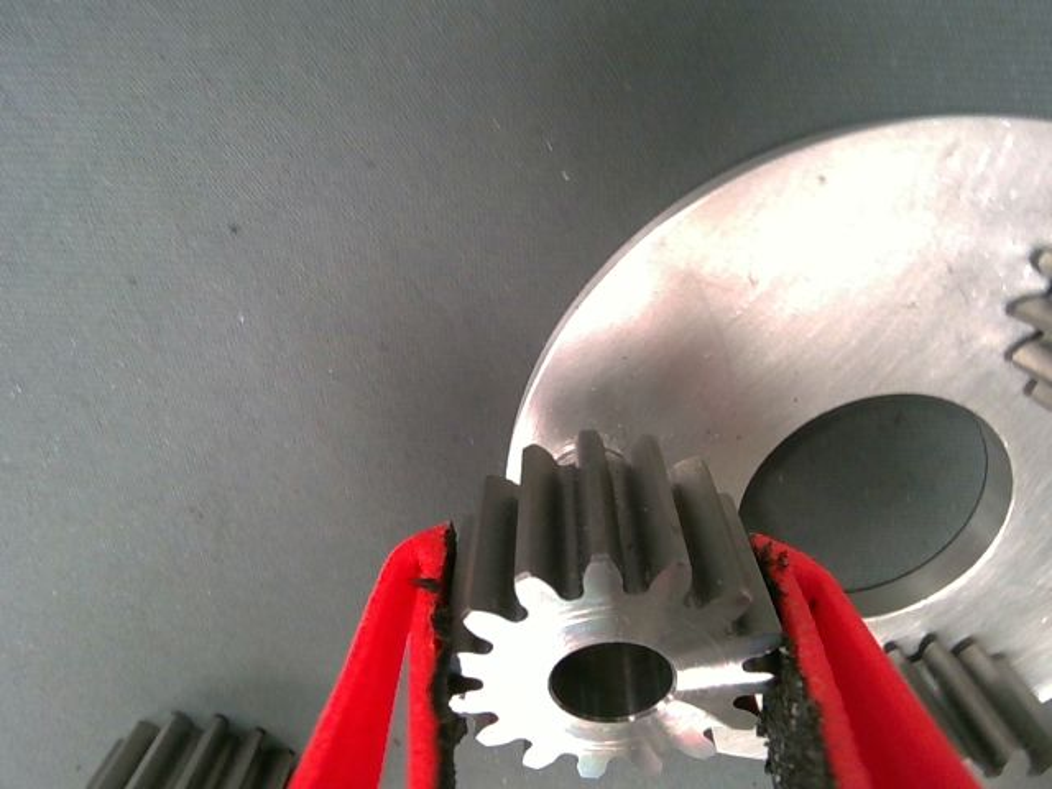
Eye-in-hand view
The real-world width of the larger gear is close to 3.8 cm.
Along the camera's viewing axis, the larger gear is 7.4 cm out.
